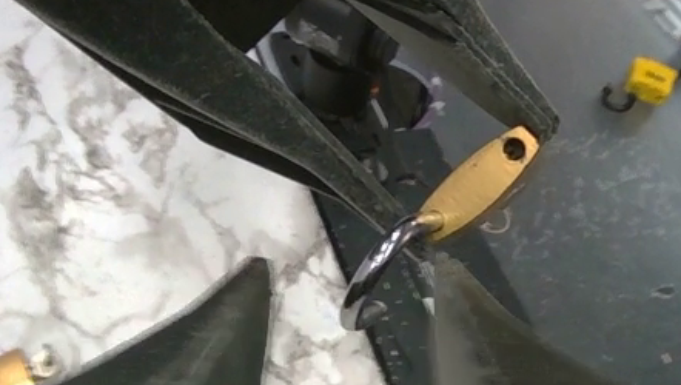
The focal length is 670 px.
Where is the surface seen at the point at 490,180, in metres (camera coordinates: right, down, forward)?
(0.036, -0.003, 0.158)

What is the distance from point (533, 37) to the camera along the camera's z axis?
2.433 feet

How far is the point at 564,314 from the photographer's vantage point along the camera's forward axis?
20.29 inches

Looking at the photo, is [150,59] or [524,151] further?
[524,151]

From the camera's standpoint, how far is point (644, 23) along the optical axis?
801 millimetres

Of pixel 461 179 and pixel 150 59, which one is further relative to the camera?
pixel 461 179

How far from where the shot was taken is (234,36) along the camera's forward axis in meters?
0.17

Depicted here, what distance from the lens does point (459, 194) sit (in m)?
0.16

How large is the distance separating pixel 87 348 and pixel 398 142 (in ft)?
1.00

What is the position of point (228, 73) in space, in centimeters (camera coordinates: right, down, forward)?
(-2.2, -2.4, 13.4)

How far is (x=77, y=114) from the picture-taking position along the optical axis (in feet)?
1.85

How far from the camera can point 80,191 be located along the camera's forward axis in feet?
1.70

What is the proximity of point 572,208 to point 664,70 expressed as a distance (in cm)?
23.1

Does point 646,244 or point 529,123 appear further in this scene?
point 646,244

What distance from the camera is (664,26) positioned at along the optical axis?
0.80 m

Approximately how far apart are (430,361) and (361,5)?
0.35 meters

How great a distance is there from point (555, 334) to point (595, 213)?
0.463ft

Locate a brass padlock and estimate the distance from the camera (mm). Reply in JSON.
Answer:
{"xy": [6, 374], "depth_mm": 413}
